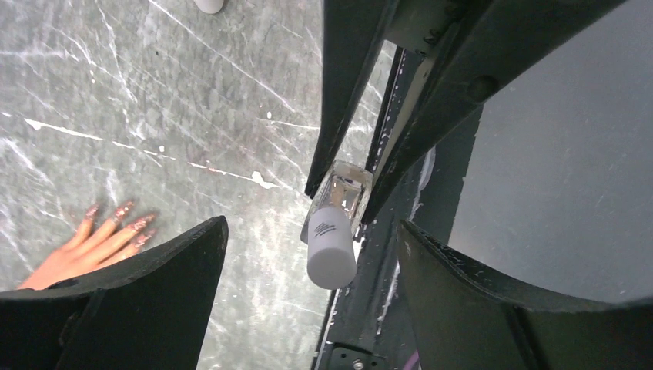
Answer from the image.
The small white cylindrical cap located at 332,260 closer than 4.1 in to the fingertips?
yes
